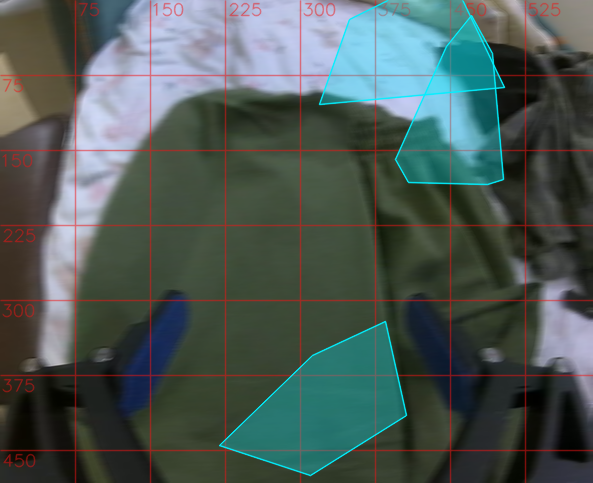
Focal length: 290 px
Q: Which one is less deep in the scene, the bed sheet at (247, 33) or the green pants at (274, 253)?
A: green pants
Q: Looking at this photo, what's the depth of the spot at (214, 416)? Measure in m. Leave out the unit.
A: 0.167
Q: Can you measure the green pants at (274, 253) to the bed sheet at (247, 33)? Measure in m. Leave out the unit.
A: 0.340
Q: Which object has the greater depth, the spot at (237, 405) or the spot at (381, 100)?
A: spot at (381, 100)
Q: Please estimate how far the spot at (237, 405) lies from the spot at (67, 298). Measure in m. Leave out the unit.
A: 0.152
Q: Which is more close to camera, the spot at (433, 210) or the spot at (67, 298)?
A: spot at (67, 298)
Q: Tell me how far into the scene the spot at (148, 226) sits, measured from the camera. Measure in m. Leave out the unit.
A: 0.186
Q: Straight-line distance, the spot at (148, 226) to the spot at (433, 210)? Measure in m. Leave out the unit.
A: 0.255
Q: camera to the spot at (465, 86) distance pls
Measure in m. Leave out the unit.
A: 0.382
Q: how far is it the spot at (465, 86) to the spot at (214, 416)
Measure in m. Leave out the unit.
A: 0.567
